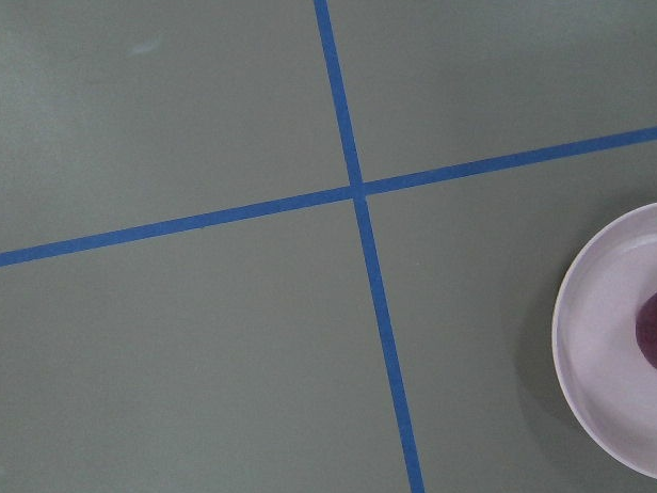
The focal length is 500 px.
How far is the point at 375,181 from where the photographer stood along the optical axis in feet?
1.223

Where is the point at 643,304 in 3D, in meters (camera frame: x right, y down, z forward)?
(0.225, 0.042, 0.352)

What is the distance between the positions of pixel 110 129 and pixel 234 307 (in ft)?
0.538

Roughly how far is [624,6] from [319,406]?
15.04 inches

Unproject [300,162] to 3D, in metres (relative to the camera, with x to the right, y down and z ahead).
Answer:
(-0.021, -0.063, 0.374)

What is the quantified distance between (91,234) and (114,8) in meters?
0.175

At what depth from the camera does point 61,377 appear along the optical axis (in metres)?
0.365

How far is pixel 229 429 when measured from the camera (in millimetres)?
361

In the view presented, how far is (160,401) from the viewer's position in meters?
0.363

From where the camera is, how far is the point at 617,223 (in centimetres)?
34.1

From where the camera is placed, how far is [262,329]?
0.366m

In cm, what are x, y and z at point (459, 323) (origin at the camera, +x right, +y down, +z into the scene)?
(9.6, 5.7, 36.5)

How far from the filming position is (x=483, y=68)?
1.239ft

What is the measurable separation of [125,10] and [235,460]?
349mm

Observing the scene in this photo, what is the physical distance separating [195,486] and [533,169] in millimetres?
342

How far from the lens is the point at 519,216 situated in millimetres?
370

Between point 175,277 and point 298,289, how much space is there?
91 mm

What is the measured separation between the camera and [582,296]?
1.178 feet
